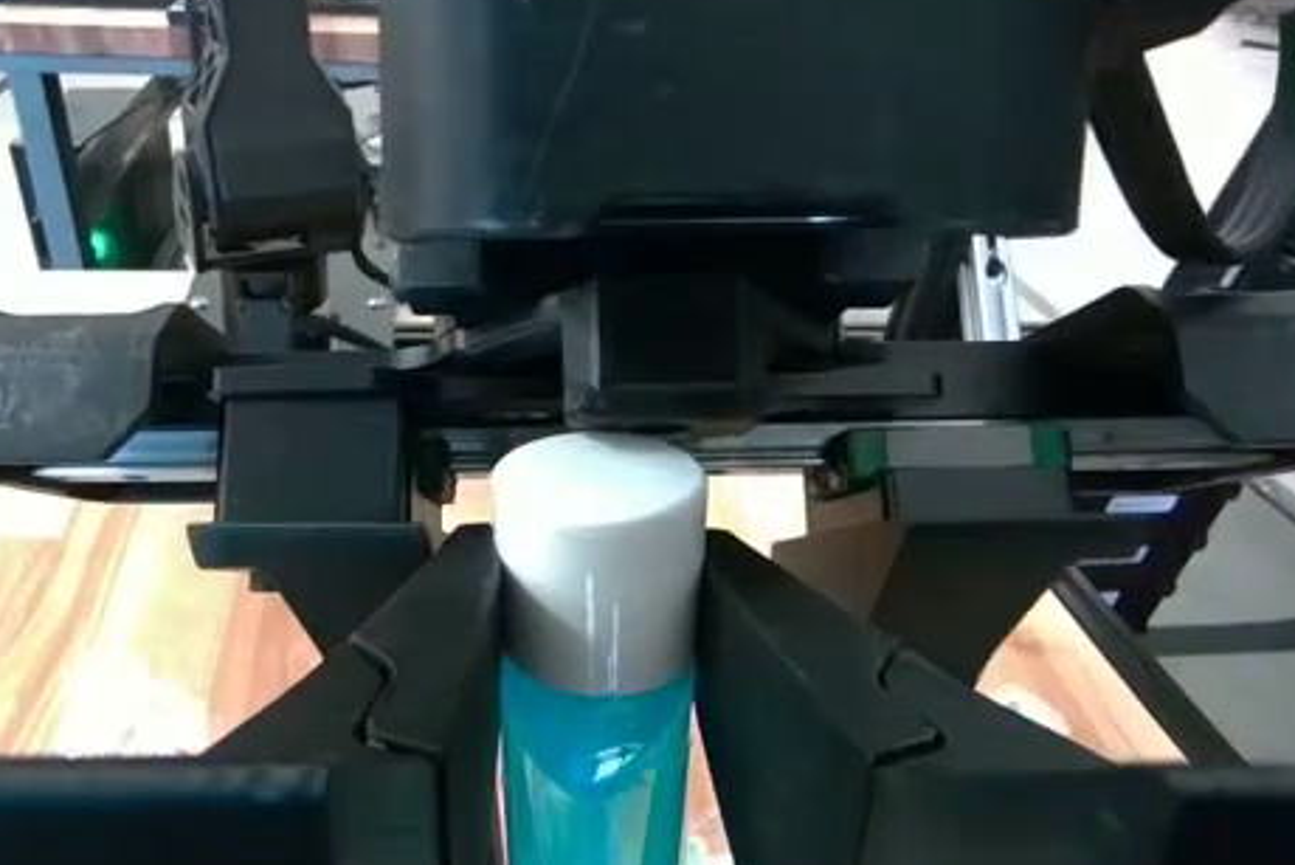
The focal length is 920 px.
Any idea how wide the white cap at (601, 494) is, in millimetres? About 20 mm across.
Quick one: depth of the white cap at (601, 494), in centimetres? I'd estimate 8.9 cm.
